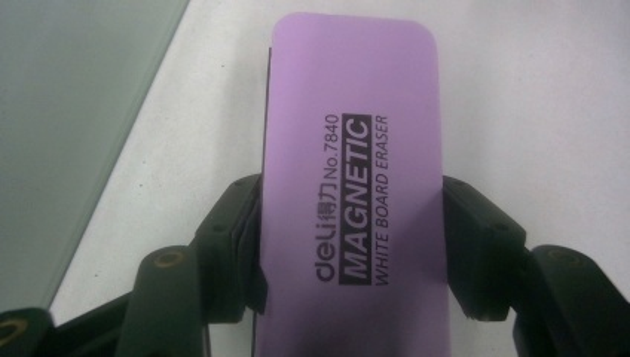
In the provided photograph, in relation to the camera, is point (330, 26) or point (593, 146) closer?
point (330, 26)

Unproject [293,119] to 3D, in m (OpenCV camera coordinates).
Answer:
(-0.005, -0.014, 0.078)

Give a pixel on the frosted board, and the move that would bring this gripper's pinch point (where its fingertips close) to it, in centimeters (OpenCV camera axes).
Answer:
(66, 112), offset (-8.2, -2.7, -2.1)

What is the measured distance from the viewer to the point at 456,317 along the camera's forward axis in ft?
0.37

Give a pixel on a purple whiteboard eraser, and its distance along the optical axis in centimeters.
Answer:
(352,185), 7.7 centimeters

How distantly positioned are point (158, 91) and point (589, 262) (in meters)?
0.13

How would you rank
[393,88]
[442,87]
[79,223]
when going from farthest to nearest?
[442,87] → [79,223] → [393,88]

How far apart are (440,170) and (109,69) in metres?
0.10

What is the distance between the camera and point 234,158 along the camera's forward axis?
0.12m

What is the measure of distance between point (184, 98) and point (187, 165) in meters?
0.03

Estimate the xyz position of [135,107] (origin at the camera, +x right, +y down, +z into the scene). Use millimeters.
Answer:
(-63, -25, 113)

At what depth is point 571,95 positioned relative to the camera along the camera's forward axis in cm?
13.4

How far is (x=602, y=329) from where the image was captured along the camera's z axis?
4.8 centimetres

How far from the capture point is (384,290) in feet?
0.24

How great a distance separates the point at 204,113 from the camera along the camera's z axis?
11.7 cm

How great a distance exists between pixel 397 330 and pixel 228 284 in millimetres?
39

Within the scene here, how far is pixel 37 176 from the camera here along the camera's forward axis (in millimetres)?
89

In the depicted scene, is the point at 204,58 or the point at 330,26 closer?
the point at 330,26

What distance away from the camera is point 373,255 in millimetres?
75
